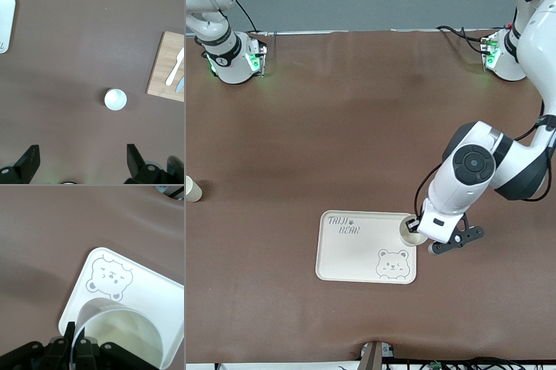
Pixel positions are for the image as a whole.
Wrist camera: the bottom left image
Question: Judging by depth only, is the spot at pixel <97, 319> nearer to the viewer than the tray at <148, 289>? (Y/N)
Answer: Y.

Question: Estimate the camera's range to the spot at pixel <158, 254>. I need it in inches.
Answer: Approx. 14.4 in.

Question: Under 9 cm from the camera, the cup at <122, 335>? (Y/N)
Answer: N.

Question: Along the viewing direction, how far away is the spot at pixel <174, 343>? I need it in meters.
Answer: Approx. 0.393 m.

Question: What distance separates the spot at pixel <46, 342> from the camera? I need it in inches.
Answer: Approx. 13.2 in.

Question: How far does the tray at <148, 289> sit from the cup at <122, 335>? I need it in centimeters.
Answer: Approx. 20.7 cm.

